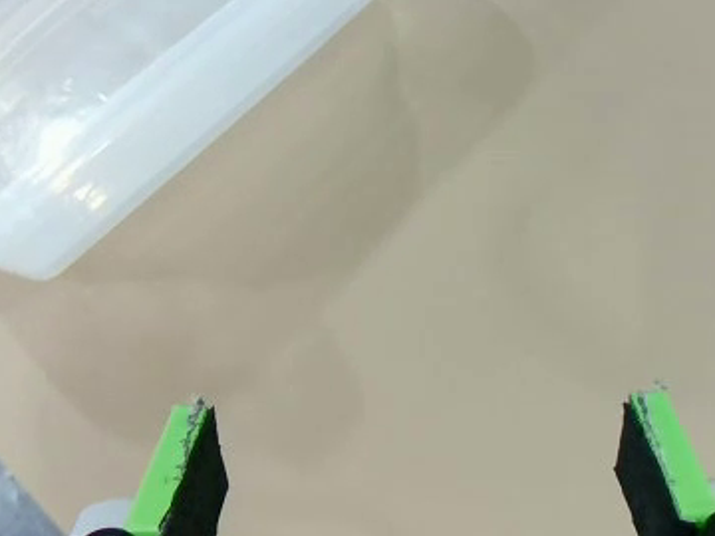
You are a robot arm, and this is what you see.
Query: the depth at pixel (455, 368)? Write numbers in words.
Result: thirty-six centimetres
Query: the depth at pixel (686, 261)? Write numbers in words.
Result: thirty-eight centimetres
Query: the depth at pixel (110, 78)? Write numbers in words.
Result: forty centimetres
Query: the depth at pixel (338, 167)? Write numbers in words.
Result: forty centimetres
